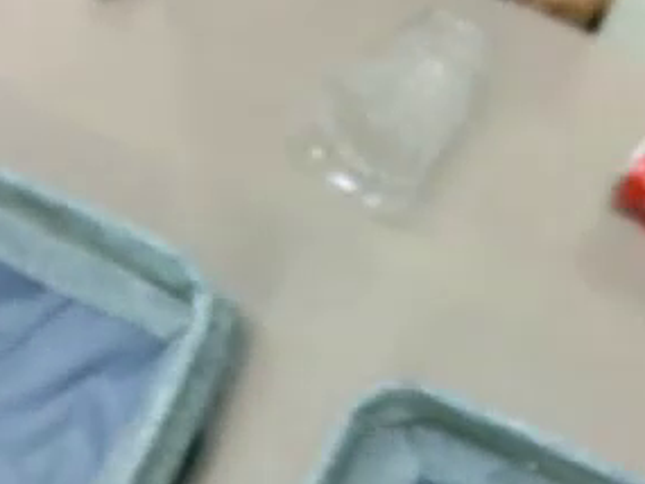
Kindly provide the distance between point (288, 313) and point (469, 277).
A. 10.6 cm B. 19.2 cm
A
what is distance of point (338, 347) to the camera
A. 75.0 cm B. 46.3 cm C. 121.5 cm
B
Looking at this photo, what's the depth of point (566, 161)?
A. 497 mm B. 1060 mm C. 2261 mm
A
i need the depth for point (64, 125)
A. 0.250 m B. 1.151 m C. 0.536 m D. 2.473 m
C
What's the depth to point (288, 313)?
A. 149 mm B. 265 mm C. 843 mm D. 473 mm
D
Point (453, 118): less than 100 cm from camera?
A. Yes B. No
A
